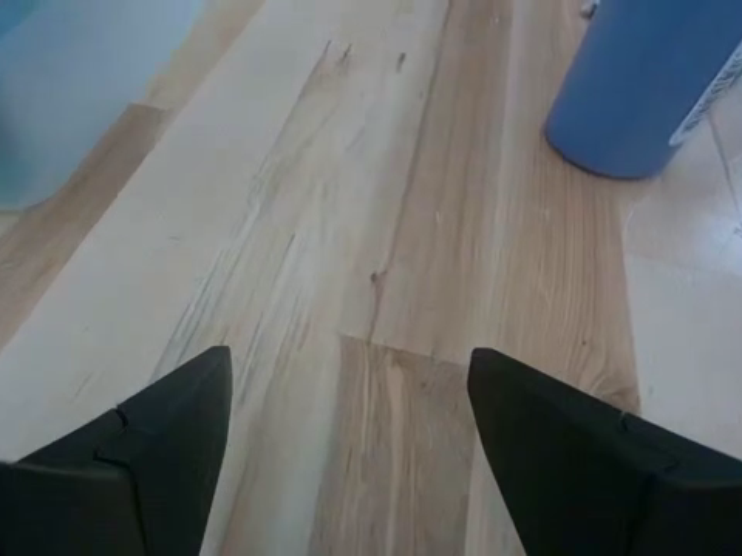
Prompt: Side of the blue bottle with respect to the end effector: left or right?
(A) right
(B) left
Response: A

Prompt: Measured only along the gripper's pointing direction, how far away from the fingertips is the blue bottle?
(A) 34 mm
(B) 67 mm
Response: B

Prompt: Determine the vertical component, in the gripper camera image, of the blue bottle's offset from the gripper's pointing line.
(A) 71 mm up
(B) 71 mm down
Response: A

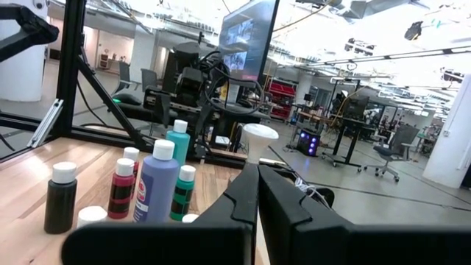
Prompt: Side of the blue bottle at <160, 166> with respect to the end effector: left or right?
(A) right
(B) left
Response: B

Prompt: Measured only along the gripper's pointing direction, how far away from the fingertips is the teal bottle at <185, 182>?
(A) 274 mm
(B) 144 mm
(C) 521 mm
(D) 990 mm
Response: A

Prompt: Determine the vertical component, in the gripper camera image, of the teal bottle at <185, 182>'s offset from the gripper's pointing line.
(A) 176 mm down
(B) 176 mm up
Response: A

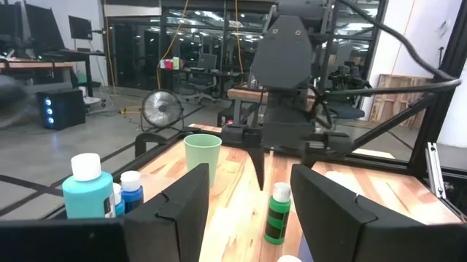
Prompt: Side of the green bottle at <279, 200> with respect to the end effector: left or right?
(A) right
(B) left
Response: A

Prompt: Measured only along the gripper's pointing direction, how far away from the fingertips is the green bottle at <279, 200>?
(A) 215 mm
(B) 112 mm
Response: A

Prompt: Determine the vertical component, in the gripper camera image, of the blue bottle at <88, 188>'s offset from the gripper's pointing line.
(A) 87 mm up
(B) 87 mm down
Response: B

